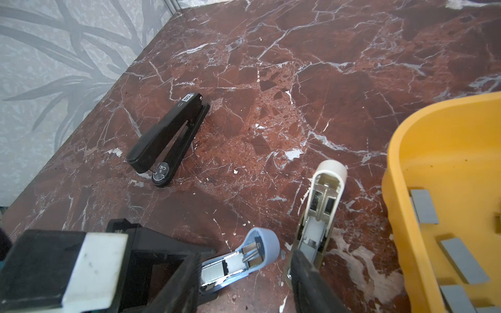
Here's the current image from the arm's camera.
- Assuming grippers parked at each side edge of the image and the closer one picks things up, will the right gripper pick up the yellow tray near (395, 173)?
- Yes
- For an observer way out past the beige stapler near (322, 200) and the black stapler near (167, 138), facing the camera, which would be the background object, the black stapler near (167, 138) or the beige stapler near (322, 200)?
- The beige stapler
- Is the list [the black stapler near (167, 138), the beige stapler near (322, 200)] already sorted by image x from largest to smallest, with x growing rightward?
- No
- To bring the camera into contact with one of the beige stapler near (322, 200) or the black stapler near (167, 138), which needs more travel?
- The black stapler
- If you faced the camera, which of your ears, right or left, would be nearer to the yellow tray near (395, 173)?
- Left
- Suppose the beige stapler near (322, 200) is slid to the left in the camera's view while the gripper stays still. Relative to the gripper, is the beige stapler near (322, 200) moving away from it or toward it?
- Toward it
